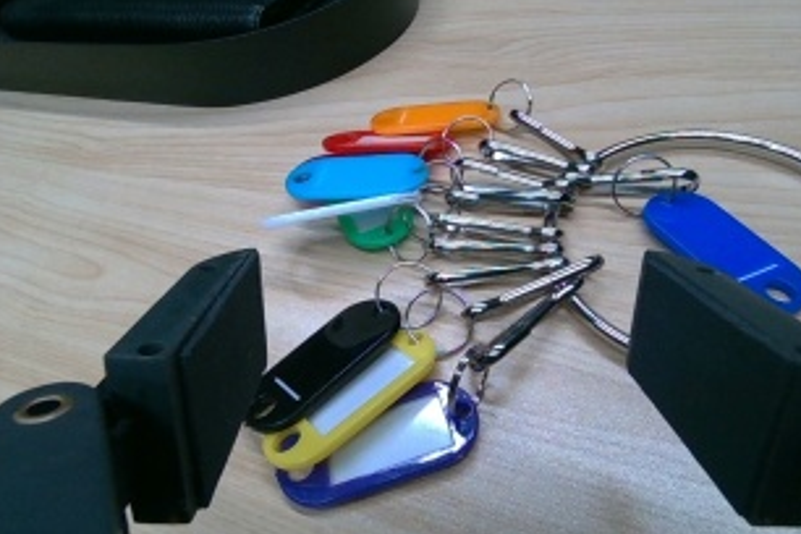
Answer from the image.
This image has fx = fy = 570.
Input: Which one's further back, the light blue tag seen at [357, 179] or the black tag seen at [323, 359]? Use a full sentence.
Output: Of the pair the light blue tag seen at [357, 179] and the black tag seen at [323, 359], the one farther out is the light blue tag.
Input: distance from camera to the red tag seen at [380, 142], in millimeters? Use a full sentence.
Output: The red tag seen at [380, 142] has a depth from the camera of 198 millimeters.
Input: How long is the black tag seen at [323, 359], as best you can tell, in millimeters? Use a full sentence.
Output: Based on the photo, the length of the black tag seen at [323, 359] is estimated at 47 millimeters.
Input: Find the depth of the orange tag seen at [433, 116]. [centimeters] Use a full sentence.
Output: The camera is separated from the orange tag seen at [433, 116] by 20.5 centimeters.
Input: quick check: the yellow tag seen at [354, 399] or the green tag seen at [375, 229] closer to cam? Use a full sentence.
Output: From the camera's viewpoint, the closer of the yellow tag seen at [354, 399] and the green tag seen at [375, 229] is the yellow tag.
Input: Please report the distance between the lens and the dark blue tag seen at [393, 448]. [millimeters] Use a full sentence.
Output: In this image, the depth of the dark blue tag seen at [393, 448] is roughly 128 millimeters.
